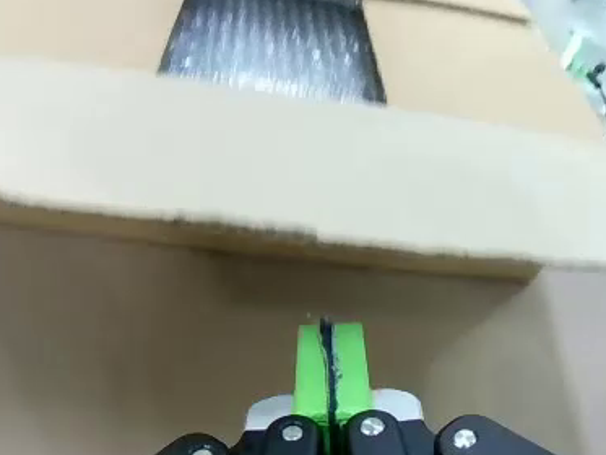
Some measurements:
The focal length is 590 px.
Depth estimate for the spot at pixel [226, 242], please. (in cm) 31.8
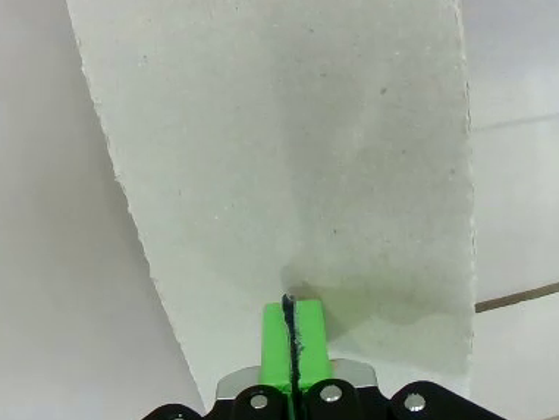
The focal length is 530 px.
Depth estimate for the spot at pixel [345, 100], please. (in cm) 12.2
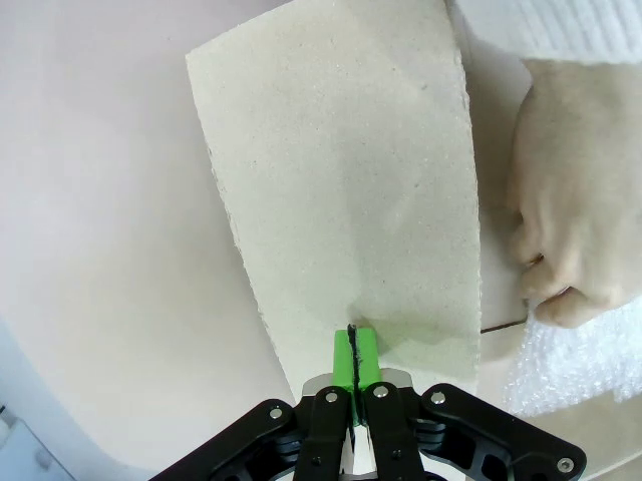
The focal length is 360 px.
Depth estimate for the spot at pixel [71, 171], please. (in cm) 22.6
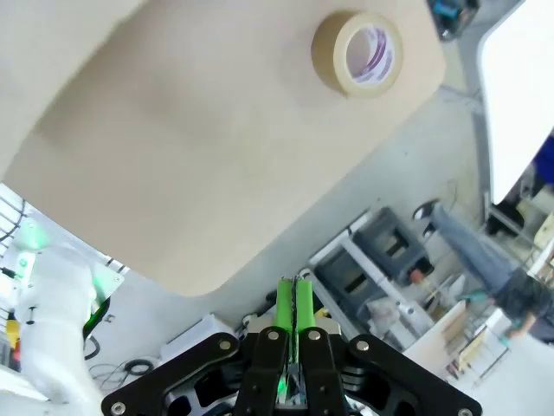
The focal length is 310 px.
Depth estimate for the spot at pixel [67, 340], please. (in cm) 36.5
